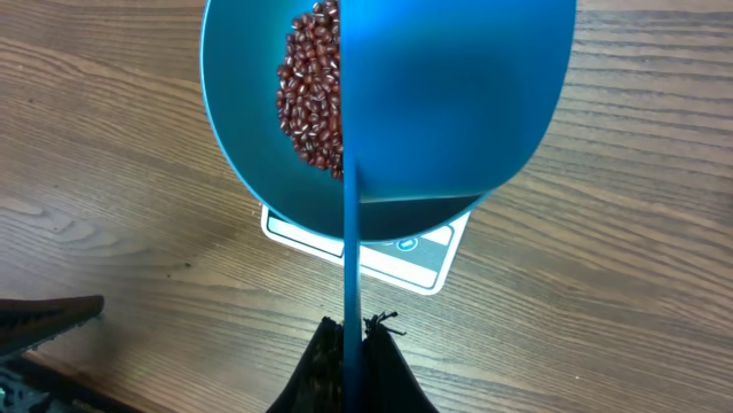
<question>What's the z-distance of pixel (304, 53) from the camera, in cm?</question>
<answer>Roughly 22.6 cm from the viewpoint.</answer>
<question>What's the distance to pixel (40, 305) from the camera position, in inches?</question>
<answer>It's 7.5 in away.</answer>
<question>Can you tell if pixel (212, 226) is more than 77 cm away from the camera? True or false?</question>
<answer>False.</answer>
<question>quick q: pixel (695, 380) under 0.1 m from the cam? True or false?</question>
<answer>False.</answer>
